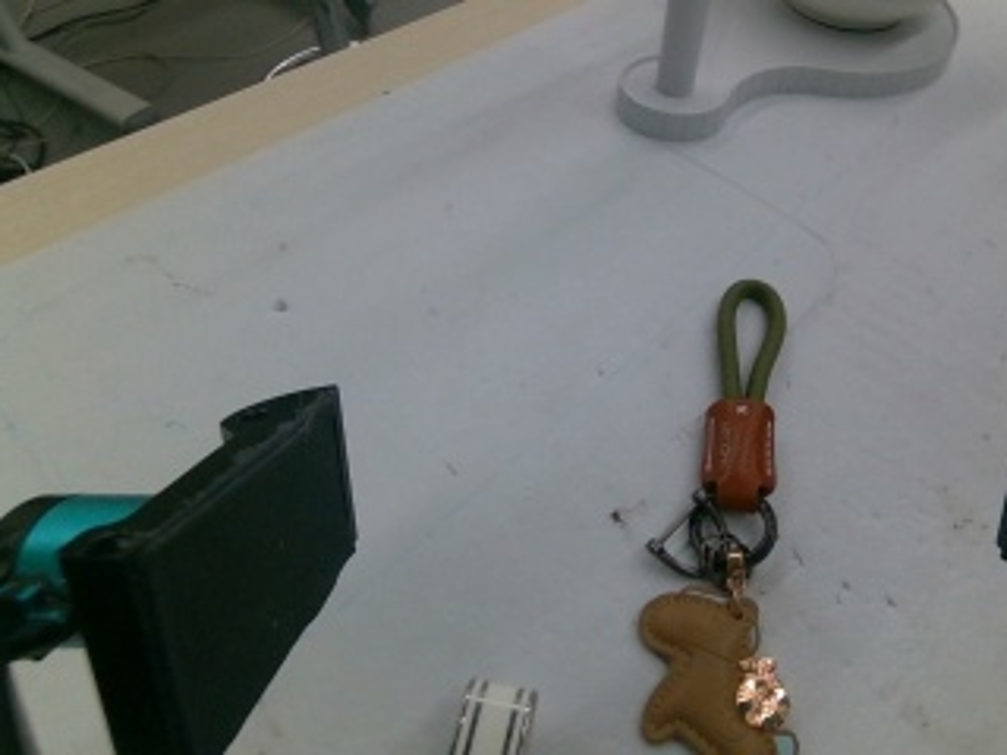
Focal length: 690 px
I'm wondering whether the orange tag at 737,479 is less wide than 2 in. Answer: yes
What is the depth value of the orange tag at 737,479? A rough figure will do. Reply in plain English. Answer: The orange tag at 737,479 is at a depth of 9 in.
